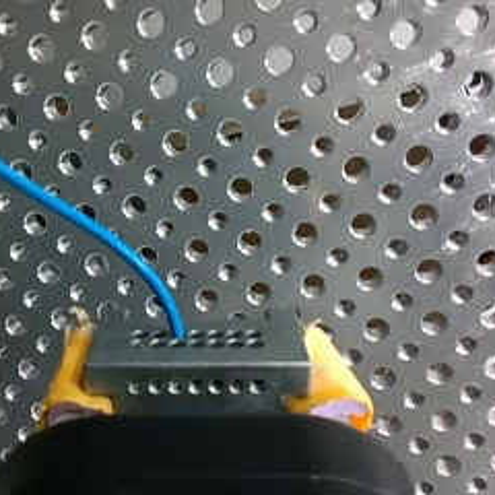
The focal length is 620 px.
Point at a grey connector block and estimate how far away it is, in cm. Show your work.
Location: (201, 347)
Opposite edges: (87, 373), (307, 358)
Span in the image = sqrt((307 - 87)^2 + (373 - 358)^2) = 221 px
Actual span: about 4.0 cm
Distance from the camera = focal length * actual span / span in the image = 620 * 4.0 / 221 = 11.2 cm
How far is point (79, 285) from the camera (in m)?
0.244
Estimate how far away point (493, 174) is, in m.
0.207
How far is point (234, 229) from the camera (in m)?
0.227
